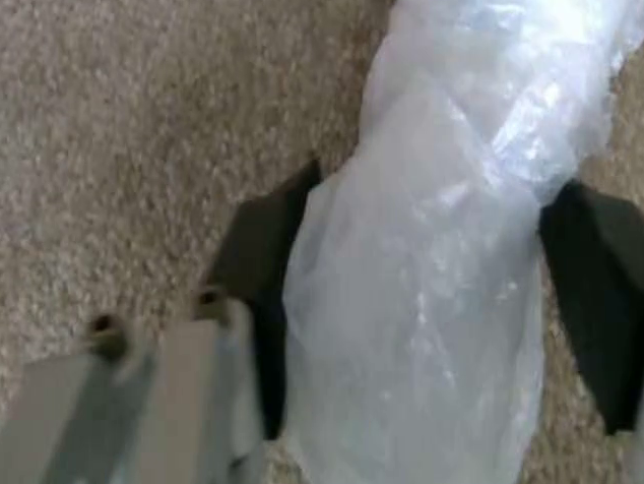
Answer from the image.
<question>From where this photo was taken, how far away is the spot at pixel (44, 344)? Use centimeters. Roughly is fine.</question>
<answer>about 16cm</answer>
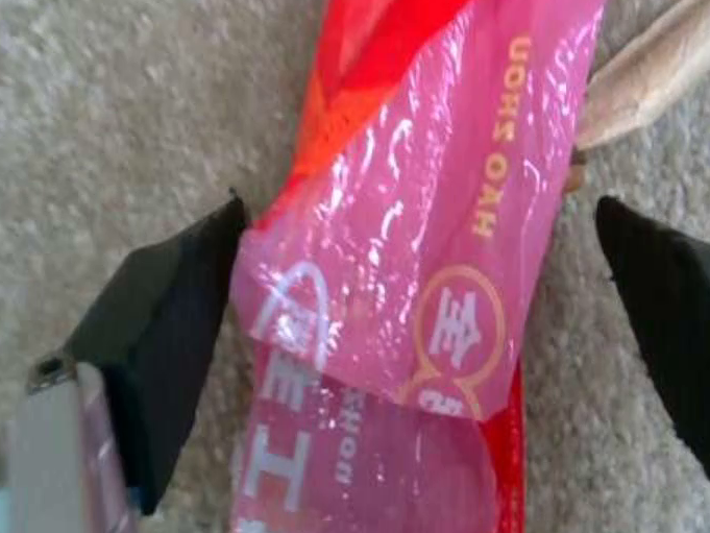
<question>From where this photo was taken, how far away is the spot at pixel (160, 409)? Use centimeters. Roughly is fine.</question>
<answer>about 9cm</answer>
